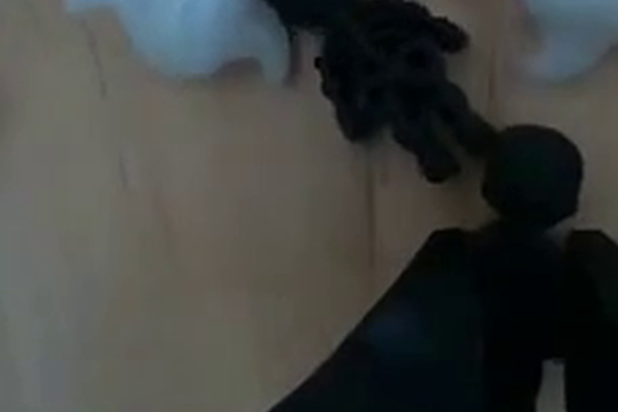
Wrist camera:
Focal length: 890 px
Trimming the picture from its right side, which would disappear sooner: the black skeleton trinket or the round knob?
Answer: The round knob.
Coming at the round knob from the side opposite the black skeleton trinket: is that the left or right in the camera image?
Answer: Right.
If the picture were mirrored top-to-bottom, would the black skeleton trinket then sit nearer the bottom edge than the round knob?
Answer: Yes.
